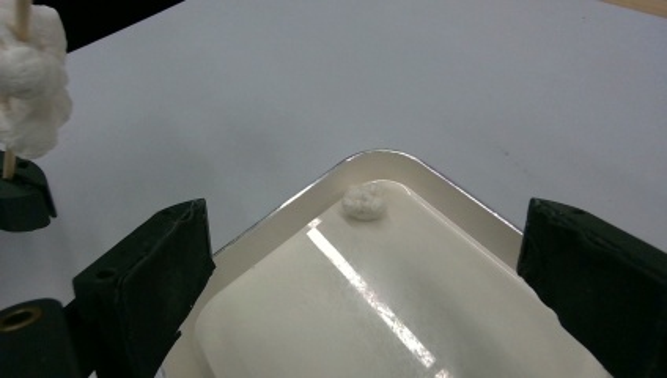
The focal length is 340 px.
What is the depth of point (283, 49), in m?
0.297
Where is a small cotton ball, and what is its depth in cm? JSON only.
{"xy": [364, 203], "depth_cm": 17.0}
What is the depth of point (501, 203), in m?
0.176
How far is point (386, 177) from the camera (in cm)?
19.1
